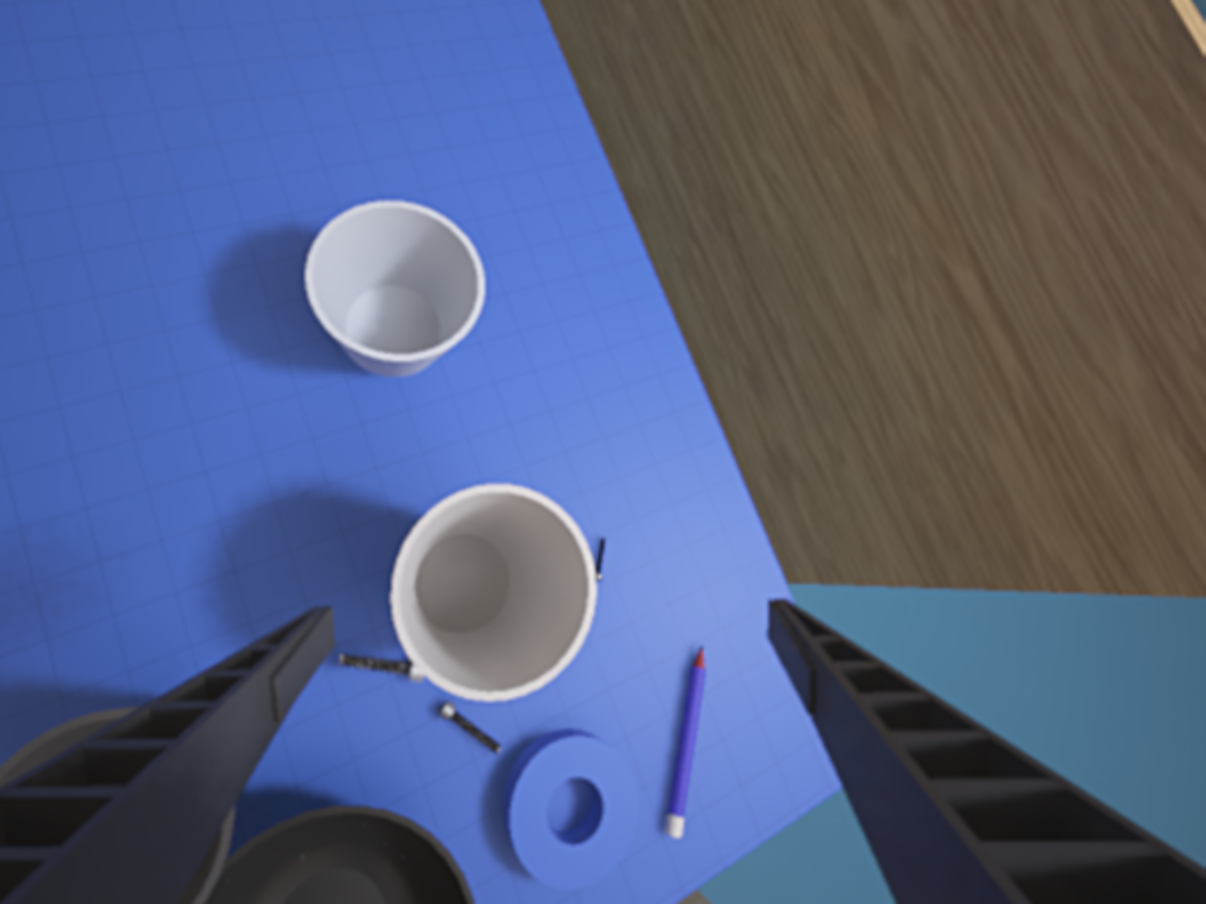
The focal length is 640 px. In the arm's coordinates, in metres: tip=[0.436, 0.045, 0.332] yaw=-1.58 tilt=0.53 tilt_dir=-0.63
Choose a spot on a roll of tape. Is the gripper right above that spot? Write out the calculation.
Roll of tape: pixel (601, 822)
Going straight down, the gripper lands at: (440, 590)
Error right in the image ≈ 0.088 m
Error up in the image ≈ -0.121 m
Image right, in the arm's axes = (cos(yaw), sin(yaw)) = (cos(-1.58), sin(-1.58)) = (-0.009, -1.000)
Image up, in the arm's axes = (-sin(yaw), cos(yaw)) = (1.000, -0.009)
Move = error right × image right + error up × image up = 0.088 × (-0.009, -1.000) + (-0.121) × (1.000, -0.009) = (-0.122, -0.087) m
New position = tip + move = (0.436, 0.045) + (-0.122, -0.087) = (0.314, -0.042) m
Length of the move = √((-0.122)² + (-0.087)²) = 0.150 m
Lined up (within 0.02 m)? 0.150 ≥ 0.02, so no
